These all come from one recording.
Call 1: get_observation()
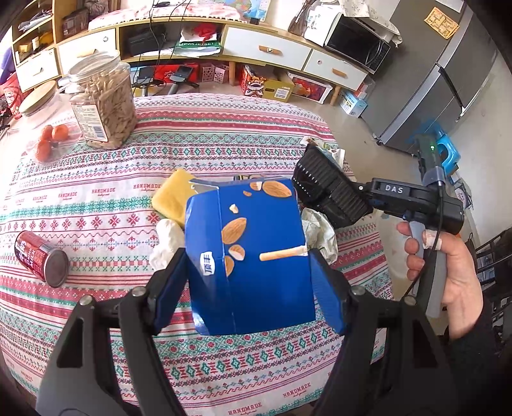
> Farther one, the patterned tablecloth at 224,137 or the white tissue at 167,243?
The patterned tablecloth.
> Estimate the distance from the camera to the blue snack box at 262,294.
3.7 inches.
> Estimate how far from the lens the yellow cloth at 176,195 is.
8.8 inches.
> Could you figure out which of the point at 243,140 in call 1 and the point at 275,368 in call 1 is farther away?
The point at 243,140 in call 1.
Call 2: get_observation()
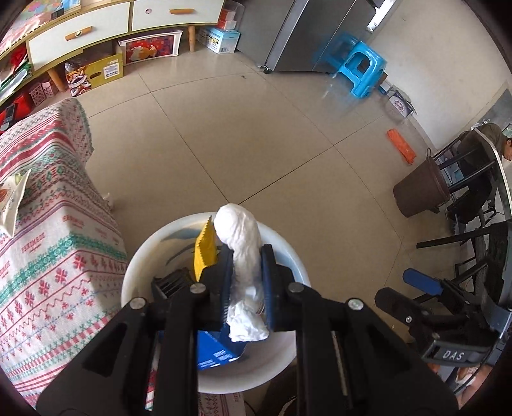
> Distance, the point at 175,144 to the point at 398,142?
61.5 inches.
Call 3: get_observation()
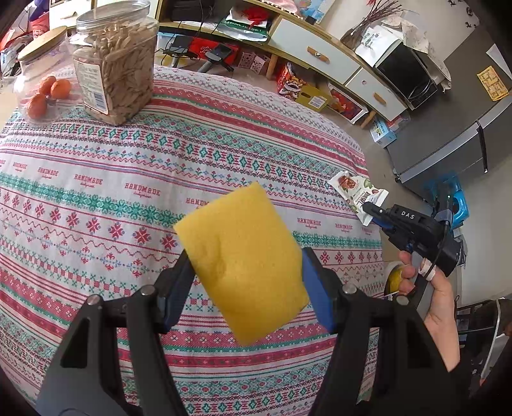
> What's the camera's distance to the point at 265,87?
34.9 inches.
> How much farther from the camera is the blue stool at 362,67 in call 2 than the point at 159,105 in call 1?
37.4 inches.
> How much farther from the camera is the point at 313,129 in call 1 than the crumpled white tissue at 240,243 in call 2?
12.2 inches.
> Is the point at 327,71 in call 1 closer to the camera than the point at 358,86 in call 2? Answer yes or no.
Yes.
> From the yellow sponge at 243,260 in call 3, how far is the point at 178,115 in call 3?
8.6 inches.
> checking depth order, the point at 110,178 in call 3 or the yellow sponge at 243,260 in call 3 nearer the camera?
The yellow sponge at 243,260 in call 3.
